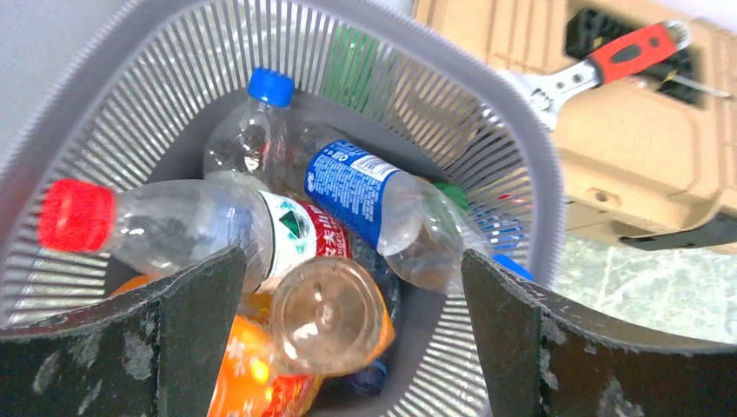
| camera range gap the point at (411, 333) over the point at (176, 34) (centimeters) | 9 |
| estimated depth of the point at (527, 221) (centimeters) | 22 |
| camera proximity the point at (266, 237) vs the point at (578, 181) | point at (266, 237) |
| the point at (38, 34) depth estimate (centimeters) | 35 |
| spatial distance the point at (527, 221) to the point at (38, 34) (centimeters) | 45 |
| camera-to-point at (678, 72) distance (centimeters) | 37 |
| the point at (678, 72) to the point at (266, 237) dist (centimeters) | 43 |
